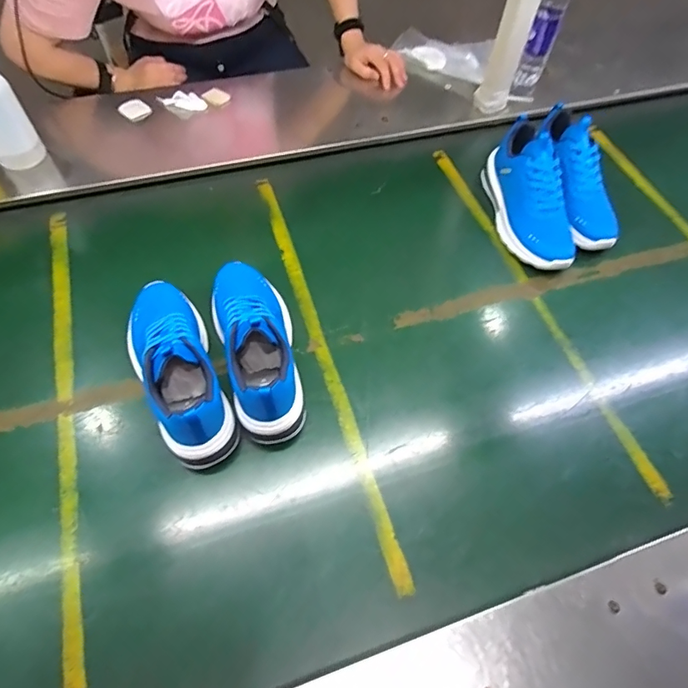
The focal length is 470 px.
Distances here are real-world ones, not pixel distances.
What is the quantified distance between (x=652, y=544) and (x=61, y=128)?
117.2cm

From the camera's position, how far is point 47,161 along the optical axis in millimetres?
800

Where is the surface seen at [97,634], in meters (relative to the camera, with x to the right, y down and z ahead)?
(-0.259, 0.305, 0.496)

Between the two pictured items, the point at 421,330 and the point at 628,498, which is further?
the point at 421,330

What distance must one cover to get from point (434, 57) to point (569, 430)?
2.719 ft

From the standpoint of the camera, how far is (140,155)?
984 mm

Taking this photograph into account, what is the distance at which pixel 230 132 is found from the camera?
1.019 metres

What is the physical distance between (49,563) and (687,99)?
1.403 m

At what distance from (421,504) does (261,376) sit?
0.854 feet

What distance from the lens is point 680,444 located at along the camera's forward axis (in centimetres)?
63.2

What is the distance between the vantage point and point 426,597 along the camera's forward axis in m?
0.515

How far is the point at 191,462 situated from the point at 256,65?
90.0 cm

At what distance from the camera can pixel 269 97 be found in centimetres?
105.6

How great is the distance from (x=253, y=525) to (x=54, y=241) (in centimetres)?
54.7

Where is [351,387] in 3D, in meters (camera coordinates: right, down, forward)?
(0.011, 0.060, 0.652)

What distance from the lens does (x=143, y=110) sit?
0.888m

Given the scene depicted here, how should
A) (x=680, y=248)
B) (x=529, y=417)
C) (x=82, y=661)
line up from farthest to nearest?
(x=680, y=248)
(x=529, y=417)
(x=82, y=661)

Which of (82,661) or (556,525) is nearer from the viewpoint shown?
(82,661)

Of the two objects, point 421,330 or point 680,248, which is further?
point 680,248

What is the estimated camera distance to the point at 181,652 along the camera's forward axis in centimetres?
49.7

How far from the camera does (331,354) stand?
2.215ft

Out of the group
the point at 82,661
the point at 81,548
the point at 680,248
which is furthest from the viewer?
the point at 680,248

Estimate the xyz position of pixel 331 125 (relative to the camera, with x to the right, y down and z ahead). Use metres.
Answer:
(-0.032, -0.535, 1.155)
